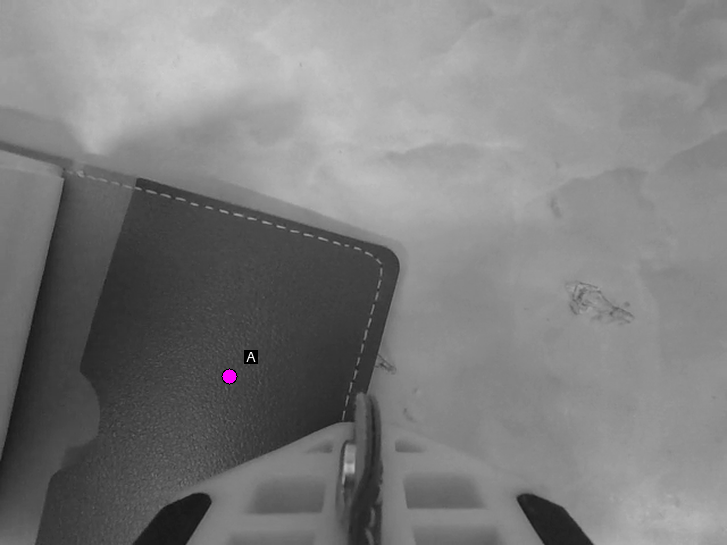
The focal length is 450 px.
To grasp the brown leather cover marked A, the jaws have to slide left.
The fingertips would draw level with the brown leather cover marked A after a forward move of 1 cm.
